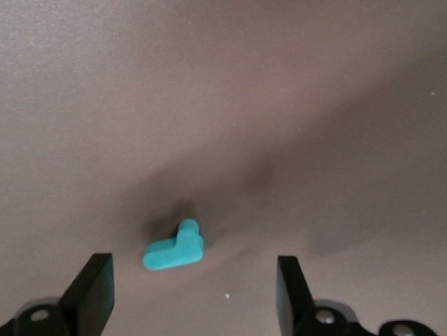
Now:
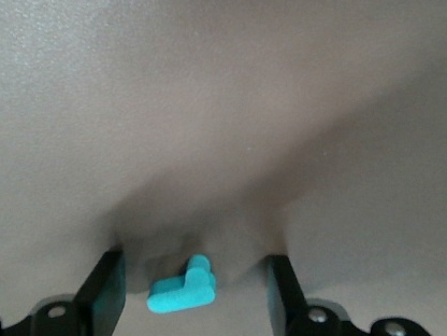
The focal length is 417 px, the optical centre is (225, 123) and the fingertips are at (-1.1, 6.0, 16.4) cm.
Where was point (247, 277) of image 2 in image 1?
[232, 239]
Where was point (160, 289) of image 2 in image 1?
[154, 248]
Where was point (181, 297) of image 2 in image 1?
[172, 256]
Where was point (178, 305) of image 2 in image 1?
[170, 262]
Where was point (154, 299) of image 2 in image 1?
[148, 258]
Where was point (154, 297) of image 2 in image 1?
[148, 256]
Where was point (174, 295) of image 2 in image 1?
[167, 254]
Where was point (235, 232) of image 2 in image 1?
[222, 198]
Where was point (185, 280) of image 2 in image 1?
[176, 241]
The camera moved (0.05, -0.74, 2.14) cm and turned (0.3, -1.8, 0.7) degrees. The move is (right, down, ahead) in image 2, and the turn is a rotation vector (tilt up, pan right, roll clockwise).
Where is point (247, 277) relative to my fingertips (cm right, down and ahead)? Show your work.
Same point in image 1: (232, 239)
Lens distortion: small
Without the rotation = (232, 239) rotated by (-0.3, 1.8, -0.7) degrees = (247, 241)
Shift in y = 241 - 277 = -36 px
Pixels from centre = 241 - 123 = 118 px
Depth = (focal length * move down - pixels from centre * move ahead) / shift = (417 * (-0.74) - 118 * 2.14) / (-36) = (-308.58 - 252.52) / (-36) = -561.1 / (-36) = 15.6 cm
Right of the camera = (x - centre x) * depth / focal length = (247 - 225) * 15.6 / 417 = 0.8 cm
Down from the camera = (y - centre y) * depth / focal length = (277 - 123) * 15.6 / 417 = 5.8 cm
From the fingertips = (right, down, depth) - fingertips = (0.8, 5.8, 15.6) - (-1.1, 6.0, 16.4) = (1.9, -0.2, -0.8) cm
If I closed now, would that point be between the fingertips? yes
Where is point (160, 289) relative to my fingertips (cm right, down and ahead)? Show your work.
Same point in image 1: (154, 248)
Lens distortion: small
Without the rotation = (154, 248) rotated by (-0.3, 1.8, -0.7) degrees = (169, 251)
Shift in y = 251 - 289 = -38 px
Pixels from centre = 251 - 123 = 128 px
Depth = (focal length * move down - pixels from centre * move ahead) / shift = (417 * (-0.74) - 128 * 2.14) / (-38) = (-308.58 - 273.92) / (-38) = -582.5 / (-38) = 15.3 cm
Right of the camera = (x - centre x) * depth / focal length = (160 - 225) * 15.3 / 417 = -2.4 cm
Down from the camera = (y - centre y) * depth / focal length = (289 - 123) * 15.3 / 417 = 6.1 cm
From the fingertips = (right, down, depth) - fingertips = (-2.4, 6.1, 15.3) - (-1.1, 6.0, 16.4) = (-1.3, 0.1, -1.1) cm
If I closed now, would that point be between the fingertips? yes
